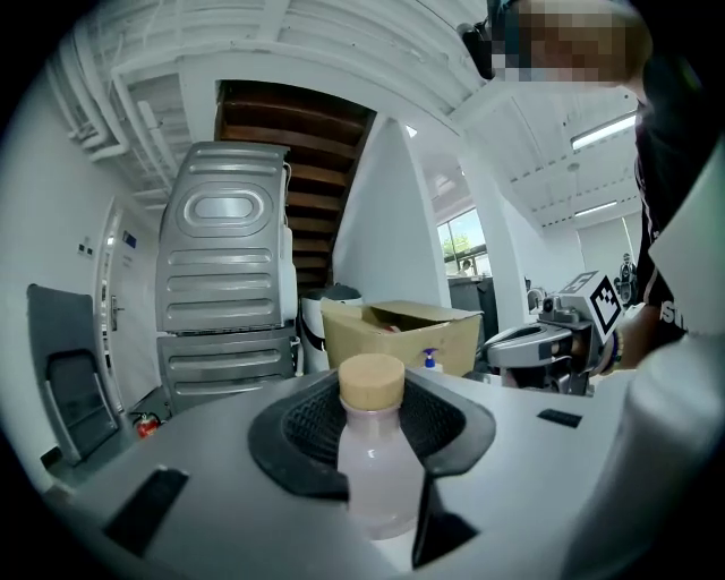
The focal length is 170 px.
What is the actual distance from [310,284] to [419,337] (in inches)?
84.47

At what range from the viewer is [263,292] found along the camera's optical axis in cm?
56.5

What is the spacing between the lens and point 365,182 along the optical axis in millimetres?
1599

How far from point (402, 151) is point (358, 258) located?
3.593 feet

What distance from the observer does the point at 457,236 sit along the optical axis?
5498 millimetres

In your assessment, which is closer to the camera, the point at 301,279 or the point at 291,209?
the point at 291,209

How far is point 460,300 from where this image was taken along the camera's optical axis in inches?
47.24

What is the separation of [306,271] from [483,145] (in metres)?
2.86

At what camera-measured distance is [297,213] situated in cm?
166.4

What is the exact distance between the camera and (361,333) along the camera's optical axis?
1.671ft

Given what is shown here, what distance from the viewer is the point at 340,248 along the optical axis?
227.7 cm

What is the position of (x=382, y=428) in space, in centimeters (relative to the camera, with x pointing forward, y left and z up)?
(7.6, -1.0, -7.6)

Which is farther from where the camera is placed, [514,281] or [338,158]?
[338,158]

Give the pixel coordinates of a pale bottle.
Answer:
(374, 459)

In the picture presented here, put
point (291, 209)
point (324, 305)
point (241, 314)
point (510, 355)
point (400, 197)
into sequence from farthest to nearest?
1. point (291, 209)
2. point (400, 197)
3. point (324, 305)
4. point (241, 314)
5. point (510, 355)

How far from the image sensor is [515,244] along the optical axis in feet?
4.00

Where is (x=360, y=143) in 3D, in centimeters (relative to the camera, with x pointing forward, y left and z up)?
(128.6, 3.2, 131.2)

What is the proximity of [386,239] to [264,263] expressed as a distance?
1.00 meters
